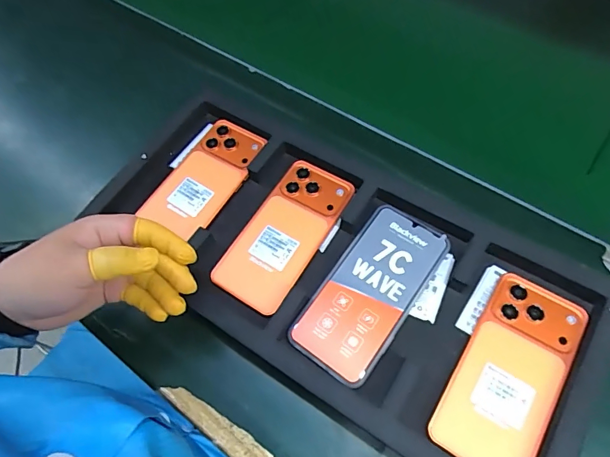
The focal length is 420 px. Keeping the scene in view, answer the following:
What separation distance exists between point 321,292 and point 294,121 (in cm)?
25.7

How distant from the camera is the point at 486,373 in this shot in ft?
1.14

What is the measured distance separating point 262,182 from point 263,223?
54mm

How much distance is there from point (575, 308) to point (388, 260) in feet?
0.53

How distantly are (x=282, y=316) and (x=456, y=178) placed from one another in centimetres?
25.5

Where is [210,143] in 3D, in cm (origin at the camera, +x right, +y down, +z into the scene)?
(-10.7, -9.7, 47.2)

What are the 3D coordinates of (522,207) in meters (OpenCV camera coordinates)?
(0.239, -0.023, 0.468)

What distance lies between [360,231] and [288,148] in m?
0.12

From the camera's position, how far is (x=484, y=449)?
1.059 ft

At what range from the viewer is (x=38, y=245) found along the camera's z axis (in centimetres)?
31.7

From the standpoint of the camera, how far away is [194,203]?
0.44 metres

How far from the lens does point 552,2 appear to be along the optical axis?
2.170ft

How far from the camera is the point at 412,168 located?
1.581 feet

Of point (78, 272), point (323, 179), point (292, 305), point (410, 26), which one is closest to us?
point (78, 272)

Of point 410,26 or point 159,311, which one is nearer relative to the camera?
point 159,311

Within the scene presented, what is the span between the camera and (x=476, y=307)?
0.38m

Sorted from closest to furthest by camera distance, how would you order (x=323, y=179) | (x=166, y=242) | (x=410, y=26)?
(x=166, y=242), (x=323, y=179), (x=410, y=26)

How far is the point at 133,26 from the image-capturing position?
0.65 m

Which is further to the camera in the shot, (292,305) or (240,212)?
(240,212)

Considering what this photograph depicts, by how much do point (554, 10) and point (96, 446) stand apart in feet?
2.67

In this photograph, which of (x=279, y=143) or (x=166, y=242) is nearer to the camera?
(x=166, y=242)

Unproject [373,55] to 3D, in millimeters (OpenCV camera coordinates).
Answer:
(130, -333, 803)

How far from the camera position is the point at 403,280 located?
38.7cm
